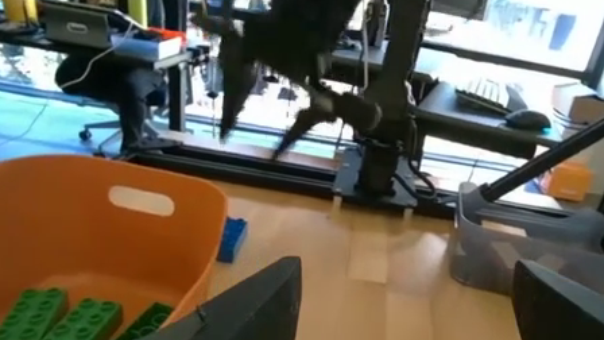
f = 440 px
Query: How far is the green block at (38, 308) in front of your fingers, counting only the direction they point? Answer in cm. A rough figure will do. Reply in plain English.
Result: Along the gripper's pointing direction, the green block at (38, 308) lies ahead of the fingertips by 19 centimetres.
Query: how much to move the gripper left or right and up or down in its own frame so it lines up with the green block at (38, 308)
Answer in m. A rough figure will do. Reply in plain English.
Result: The sideways and vertical offset from the gripper's axis to the green block at (38, 308) is 0.27 metres to the left and 0.14 metres down.
